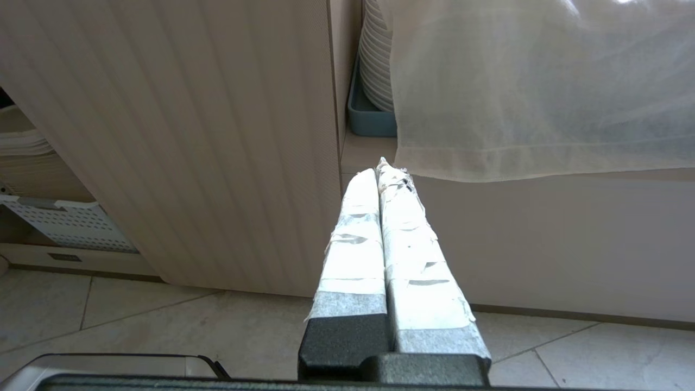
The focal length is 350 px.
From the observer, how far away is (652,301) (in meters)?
0.609

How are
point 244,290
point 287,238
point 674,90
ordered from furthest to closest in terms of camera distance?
point 244,290 → point 287,238 → point 674,90

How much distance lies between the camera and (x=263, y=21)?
12.27 inches

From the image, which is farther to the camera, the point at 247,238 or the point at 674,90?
the point at 247,238

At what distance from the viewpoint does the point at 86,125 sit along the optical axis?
0.437 m

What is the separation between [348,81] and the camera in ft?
1.539

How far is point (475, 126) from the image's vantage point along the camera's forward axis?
16.06 inches

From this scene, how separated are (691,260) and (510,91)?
1.327ft

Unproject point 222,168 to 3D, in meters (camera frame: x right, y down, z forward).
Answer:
(-0.167, -0.042, 0.465)

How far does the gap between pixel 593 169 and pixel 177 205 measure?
0.579 metres

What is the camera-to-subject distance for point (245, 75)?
0.357m

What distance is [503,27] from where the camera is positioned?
357 mm

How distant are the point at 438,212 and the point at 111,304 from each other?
74.6 cm

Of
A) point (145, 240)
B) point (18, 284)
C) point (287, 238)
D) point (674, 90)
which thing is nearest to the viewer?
point (674, 90)

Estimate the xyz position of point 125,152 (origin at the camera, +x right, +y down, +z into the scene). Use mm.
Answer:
(-300, -65, 465)

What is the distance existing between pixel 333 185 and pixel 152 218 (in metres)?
0.328

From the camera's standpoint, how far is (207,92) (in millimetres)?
379

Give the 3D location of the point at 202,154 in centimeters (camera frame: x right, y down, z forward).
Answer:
(-18.9, -6.0, 45.1)

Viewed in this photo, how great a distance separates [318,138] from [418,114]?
13.2 cm

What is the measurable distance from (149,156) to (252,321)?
416 mm

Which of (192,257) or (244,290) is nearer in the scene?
(192,257)

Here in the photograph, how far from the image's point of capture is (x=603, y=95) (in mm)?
397

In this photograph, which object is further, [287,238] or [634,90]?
[287,238]
